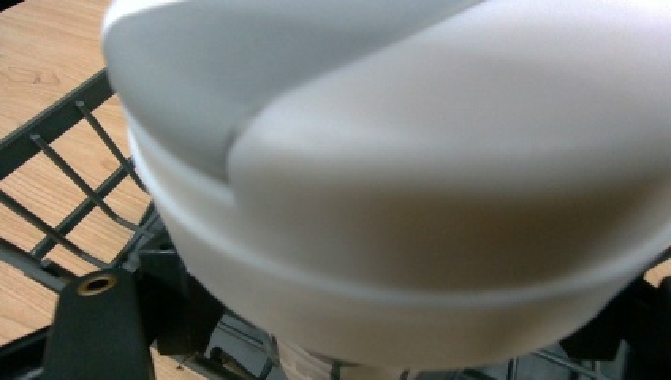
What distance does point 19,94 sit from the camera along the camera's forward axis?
287 mm

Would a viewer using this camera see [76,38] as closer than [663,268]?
No

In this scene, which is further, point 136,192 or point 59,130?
point 136,192

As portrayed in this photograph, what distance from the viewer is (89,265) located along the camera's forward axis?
0.631ft

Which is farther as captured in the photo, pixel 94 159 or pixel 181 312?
pixel 94 159

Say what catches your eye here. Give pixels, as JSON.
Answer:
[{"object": "rack", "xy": [72, 190]}]

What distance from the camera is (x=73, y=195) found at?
0.225 meters

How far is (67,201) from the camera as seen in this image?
22.1cm

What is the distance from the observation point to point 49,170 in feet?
0.777

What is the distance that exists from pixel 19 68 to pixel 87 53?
56 mm

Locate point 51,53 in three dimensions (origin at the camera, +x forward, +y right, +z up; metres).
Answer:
(0.324, -0.269, 0.130)

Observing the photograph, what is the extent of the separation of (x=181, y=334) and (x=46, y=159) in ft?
0.809

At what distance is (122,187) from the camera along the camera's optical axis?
8.91 inches

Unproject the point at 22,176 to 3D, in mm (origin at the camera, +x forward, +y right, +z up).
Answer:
(234, -214, 9)

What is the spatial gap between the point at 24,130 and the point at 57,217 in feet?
0.413

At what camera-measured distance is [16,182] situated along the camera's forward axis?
231mm

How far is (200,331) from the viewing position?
77 millimetres

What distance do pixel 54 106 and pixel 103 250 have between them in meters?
0.107
